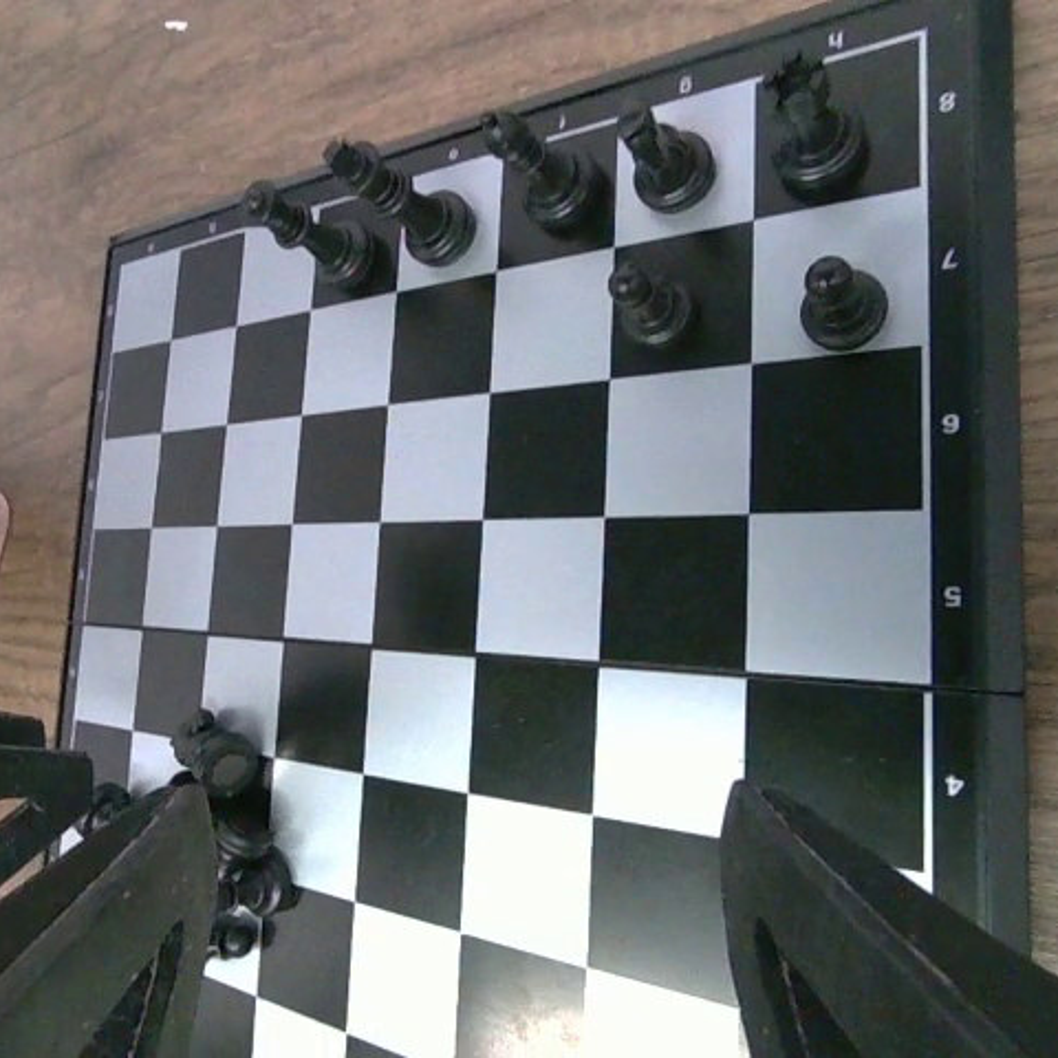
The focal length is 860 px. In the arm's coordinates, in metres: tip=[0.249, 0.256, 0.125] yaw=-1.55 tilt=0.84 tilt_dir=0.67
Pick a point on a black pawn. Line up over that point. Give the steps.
Black pawn: pixel (845, 303)
Going straight down, the gripper lands at: (727, 777)
Gap right in the image ~ 0.031 m
Gap up in the image ~ 0.088 m
Image right, in the arm's axes = (cos(yaw), sin(yaw)) = (cos(-1.55), sin(-1.55)) = (0.021, -1.000)
Image up, in the arm's axes = (-sin(yaw), cos(yaw)) = (1.000, 0.021)
Move = gap right * image right + gap up * image up = 0.031 * (0.021, -1.000) + 0.088 * (1.000, 0.021) = (0.089, -0.029) m
Goal = tip + move = (0.249, 0.256) + (0.089, -0.029) = (0.338, 0.227) m
Length of the move = sqrt(0.089**2 + (-0.029)**2) = 0.094 m
Lined up before the move (within 0.02 m)? 0.094 >= 0.02, so no
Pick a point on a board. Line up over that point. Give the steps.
Board: pixel (523, 578)
Going straight down, the gripper lands at: (727, 777)
Gap right in the image ~ -0.045 m
Gap up in the image ~ 0.044 m
Image right, in the arm's axes = (cos(yaw), sin(yaw)) = (cos(-1.55), sin(-1.55)) = (0.021, -1.000)
Image up, in the arm's axes = (-sin(yaw), cos(yaw)) = (1.000, 0.021)
Move = gap right * image right + gap up * image up = -0.045 * (0.021, -1.000) + 0.044 * (1.000, 0.021) = (0.043, 0.046) m
Goal = tip + move = (0.249, 0.256) + (0.043, 0.046) = (0.292, 0.302) m
Length of the move = sqrt(0.043**2 + 0.046**2) = 0.063 m
Lined up before the move (within 0.02 m)? 0.063 >= 0.02, so no
